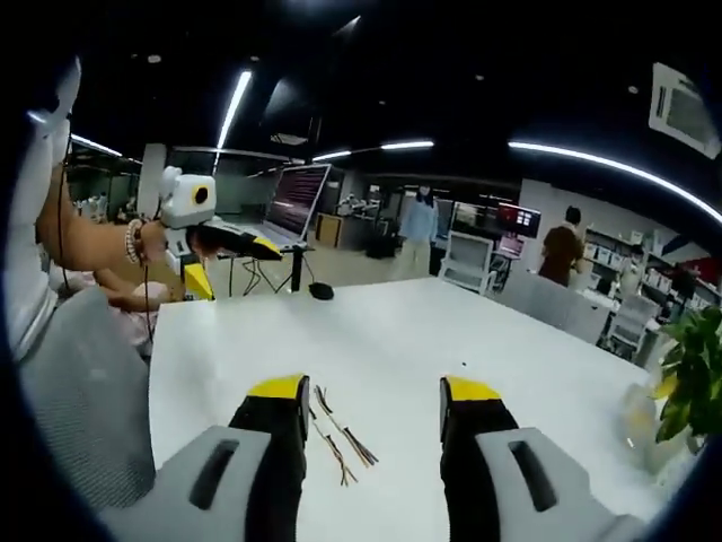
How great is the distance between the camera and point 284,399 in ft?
0.27

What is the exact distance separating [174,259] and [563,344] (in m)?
1.03

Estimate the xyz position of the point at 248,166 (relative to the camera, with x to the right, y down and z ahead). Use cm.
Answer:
(-287.5, -257.3, 475.1)

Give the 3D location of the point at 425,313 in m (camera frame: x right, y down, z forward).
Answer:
(0.177, 0.122, 0.732)

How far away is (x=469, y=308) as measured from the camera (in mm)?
837

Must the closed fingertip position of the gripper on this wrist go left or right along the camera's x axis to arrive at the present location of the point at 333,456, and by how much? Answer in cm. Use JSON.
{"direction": "left", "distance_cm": 5.6}

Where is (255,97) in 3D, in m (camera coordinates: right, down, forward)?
(-1.834, -2.847, 2.730)

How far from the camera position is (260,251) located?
297 mm

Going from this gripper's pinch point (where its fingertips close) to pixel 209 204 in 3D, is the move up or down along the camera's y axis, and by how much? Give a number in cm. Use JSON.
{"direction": "up", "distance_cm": 15.2}

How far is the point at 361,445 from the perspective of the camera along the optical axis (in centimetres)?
25.4

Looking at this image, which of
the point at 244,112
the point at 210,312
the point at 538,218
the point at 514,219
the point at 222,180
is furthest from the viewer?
the point at 222,180

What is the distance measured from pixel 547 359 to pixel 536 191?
5.31m

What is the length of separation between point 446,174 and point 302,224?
5.26 metres

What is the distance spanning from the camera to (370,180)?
5.57 metres

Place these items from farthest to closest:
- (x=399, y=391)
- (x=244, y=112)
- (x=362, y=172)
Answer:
(x=362, y=172) > (x=244, y=112) > (x=399, y=391)

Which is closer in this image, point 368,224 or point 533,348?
point 533,348

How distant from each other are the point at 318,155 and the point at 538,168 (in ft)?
16.93

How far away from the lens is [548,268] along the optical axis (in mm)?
1861

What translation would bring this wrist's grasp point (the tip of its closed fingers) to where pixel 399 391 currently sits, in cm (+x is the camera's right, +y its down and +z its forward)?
(4.1, 14.6, 24.8)

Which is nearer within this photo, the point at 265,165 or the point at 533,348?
the point at 533,348

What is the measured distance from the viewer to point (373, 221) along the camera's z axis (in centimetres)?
528.4

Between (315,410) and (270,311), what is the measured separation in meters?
0.33

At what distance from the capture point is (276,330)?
491mm

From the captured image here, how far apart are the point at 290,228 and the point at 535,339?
87.9cm

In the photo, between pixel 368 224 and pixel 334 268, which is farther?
pixel 368 224

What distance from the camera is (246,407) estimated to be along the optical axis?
0.07 metres

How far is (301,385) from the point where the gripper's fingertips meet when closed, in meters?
0.05
